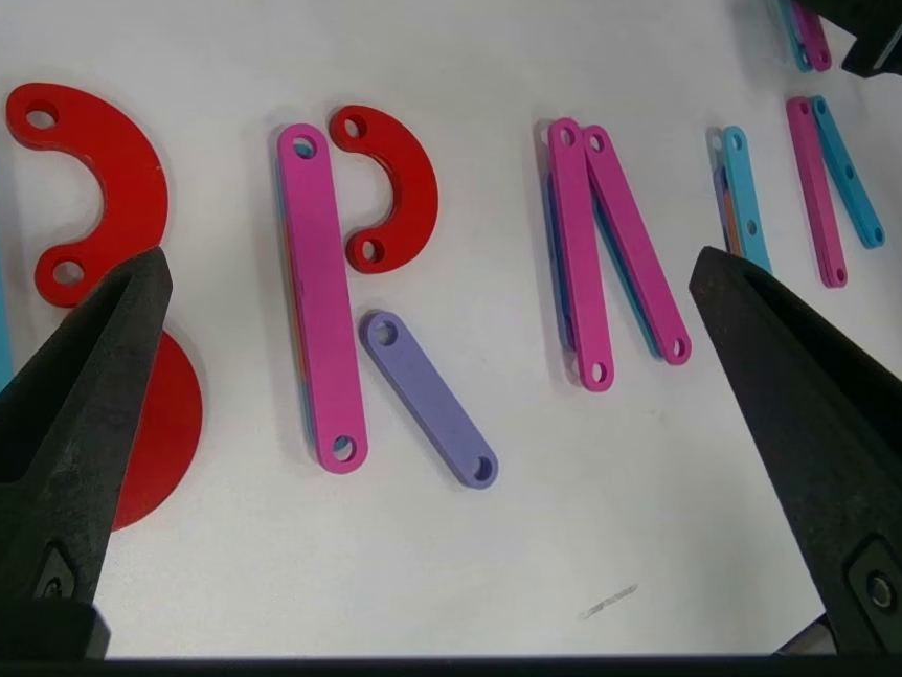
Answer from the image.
The real-world width of the pink bar @ (320, 291) is close to 0.8 inches.
From where the picture was taken, the pink bar @ (320, 291) is about 9.9 inches away.
Judging from the image, the pink bar @ (320, 291) is about 5.1 inches long.
